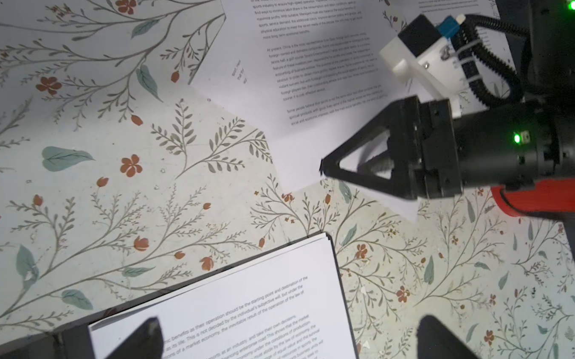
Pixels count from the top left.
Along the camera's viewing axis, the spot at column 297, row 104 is 0.31 m out.
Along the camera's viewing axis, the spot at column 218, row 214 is 0.26 m out.
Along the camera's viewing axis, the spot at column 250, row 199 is 0.28 m out.
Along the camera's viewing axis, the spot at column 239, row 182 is 0.27 m out.
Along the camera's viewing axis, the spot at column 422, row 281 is 0.35 m out.
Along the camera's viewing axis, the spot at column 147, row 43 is 0.25 m out.
